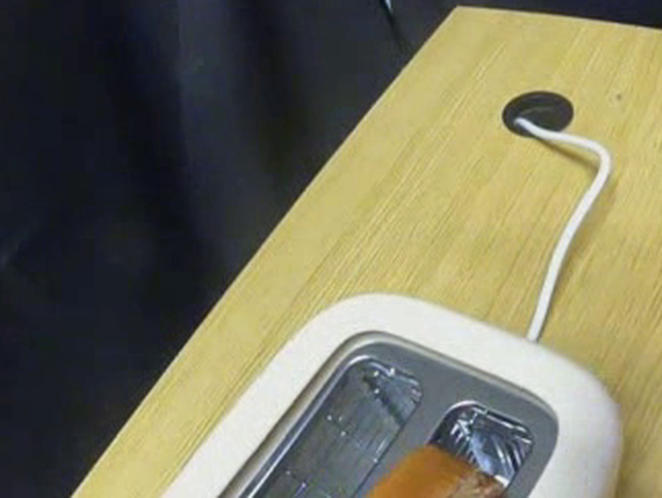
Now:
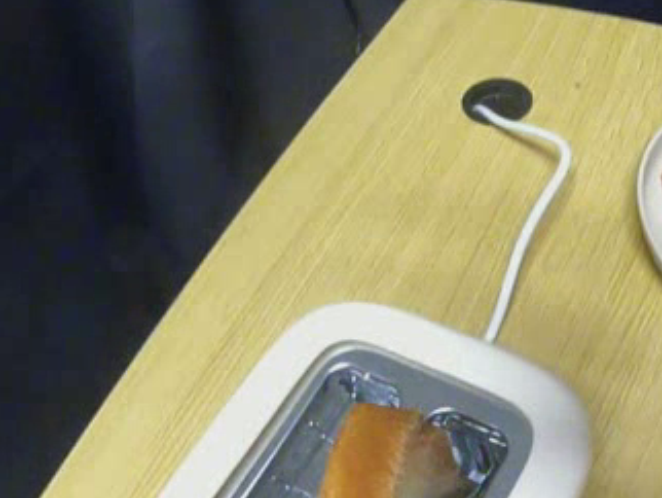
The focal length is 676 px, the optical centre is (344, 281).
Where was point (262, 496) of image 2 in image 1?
[274, 494]
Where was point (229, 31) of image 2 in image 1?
[275, 51]
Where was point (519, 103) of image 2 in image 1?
[560, 116]
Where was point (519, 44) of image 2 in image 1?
[559, 58]
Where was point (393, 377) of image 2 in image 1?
[418, 371]
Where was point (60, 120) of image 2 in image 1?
[106, 136]
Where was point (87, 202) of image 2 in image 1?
[132, 219]
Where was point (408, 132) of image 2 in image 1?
[448, 146]
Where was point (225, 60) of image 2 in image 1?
[271, 80]
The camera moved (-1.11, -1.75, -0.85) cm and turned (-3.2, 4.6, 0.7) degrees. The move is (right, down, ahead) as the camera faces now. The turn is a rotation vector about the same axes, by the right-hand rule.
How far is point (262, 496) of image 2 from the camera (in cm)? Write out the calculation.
In image 1: (274, 494)
Lens distortion: too large to triangulate
Depth by eye: about 23.0 cm
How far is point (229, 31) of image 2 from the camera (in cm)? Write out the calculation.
In image 1: (275, 51)
Lens distortion: too large to triangulate
Depth by eye: about 79.9 cm
